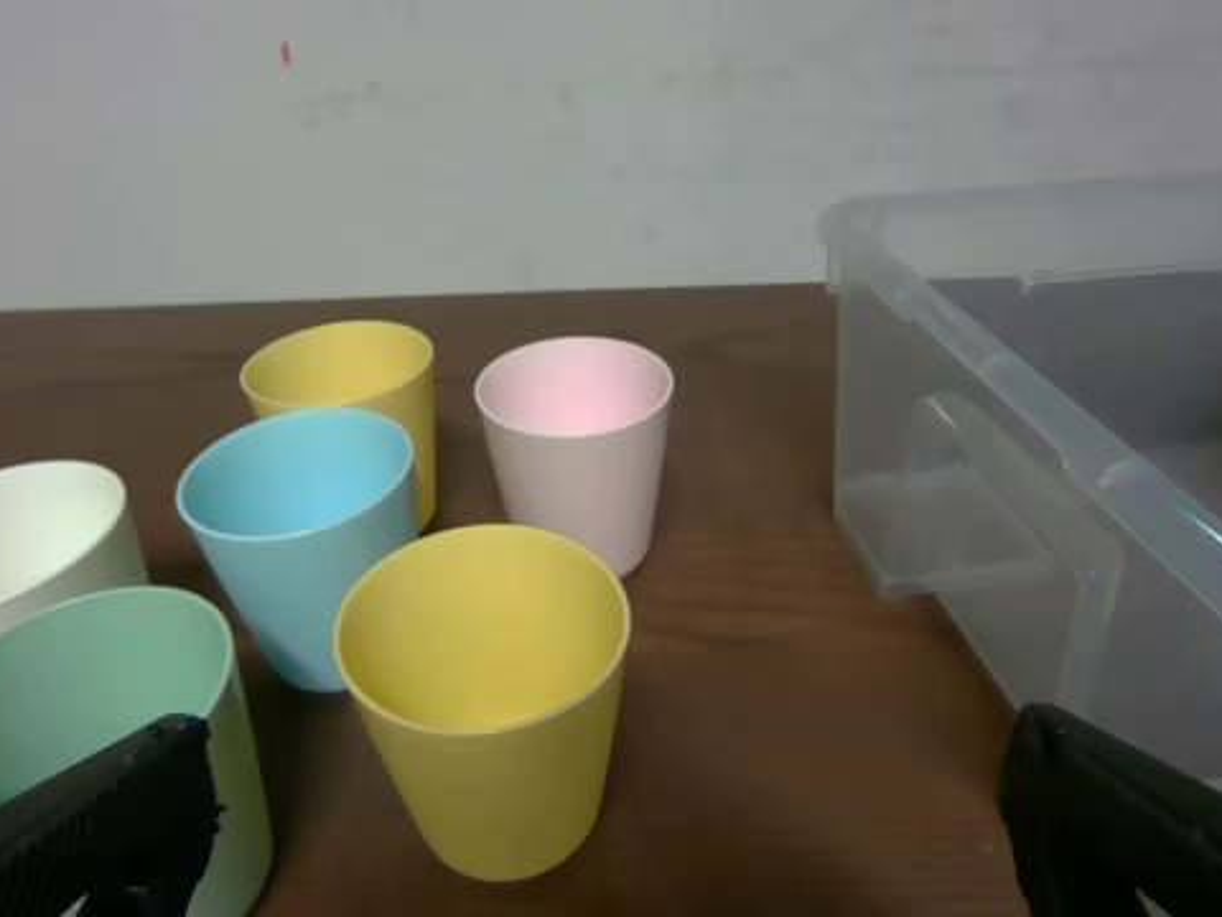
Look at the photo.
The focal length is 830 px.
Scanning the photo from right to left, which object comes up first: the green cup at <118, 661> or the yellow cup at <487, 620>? The yellow cup
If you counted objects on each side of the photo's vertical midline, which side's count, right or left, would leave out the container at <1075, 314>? Left
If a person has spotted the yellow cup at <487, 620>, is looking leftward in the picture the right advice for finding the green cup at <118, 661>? Yes
